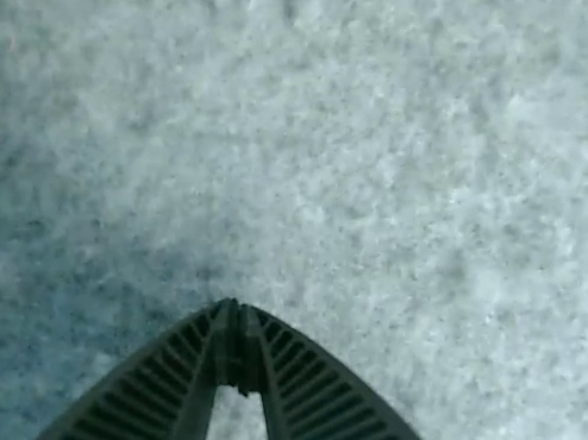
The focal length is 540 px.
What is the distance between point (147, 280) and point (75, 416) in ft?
0.17

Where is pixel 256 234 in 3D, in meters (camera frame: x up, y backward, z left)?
(-0.004, -0.137, 0.010)

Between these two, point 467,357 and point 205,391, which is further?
point 467,357

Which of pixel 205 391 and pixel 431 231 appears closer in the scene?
pixel 205 391

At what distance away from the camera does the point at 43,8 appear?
14.2 cm

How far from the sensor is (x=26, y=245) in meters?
0.13

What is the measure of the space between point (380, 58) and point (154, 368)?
97mm

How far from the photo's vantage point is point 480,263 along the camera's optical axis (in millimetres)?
138

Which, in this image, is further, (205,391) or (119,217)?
(119,217)

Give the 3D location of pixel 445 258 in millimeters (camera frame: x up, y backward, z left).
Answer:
(-10, -138, -38)

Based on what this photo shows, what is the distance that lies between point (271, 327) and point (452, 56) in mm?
87

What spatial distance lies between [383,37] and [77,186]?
90 mm

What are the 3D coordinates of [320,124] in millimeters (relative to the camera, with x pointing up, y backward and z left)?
(25, -141, -7)

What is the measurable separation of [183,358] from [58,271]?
0.158ft

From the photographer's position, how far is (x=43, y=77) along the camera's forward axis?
0.459 feet

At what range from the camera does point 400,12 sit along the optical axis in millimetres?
146

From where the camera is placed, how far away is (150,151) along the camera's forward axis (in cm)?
13.8

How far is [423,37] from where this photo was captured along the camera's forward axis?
0.14 m

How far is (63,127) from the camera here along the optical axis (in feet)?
0.45

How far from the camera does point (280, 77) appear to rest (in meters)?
0.14

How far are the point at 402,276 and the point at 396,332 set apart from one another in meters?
0.01
